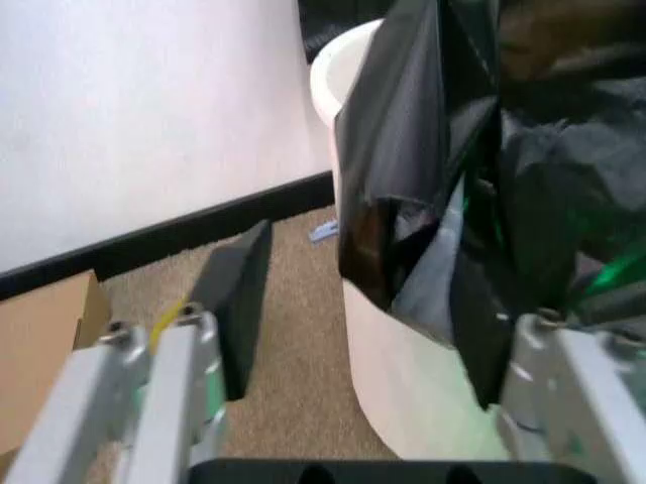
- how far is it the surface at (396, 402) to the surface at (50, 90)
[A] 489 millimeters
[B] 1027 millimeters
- A
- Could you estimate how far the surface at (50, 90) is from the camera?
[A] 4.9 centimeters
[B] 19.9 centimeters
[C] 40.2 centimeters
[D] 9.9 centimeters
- C
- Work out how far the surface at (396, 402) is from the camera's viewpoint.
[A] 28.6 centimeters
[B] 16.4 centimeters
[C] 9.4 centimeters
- A
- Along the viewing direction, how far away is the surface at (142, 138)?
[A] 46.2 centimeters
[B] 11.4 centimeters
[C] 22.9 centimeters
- A
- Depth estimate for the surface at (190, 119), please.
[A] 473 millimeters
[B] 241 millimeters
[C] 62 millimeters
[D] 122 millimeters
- A
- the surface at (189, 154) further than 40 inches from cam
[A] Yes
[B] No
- B
